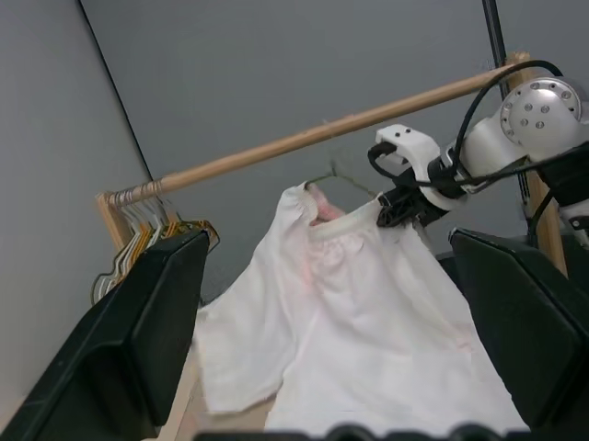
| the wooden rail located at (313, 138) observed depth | 59.9 cm |
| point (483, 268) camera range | 8.8 cm |
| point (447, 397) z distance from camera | 36.9 cm |
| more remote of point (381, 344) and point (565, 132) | Point (381, 344) |
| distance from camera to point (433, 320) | 43.0 cm |
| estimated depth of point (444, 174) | 36.1 cm |
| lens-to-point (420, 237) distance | 43.3 cm |
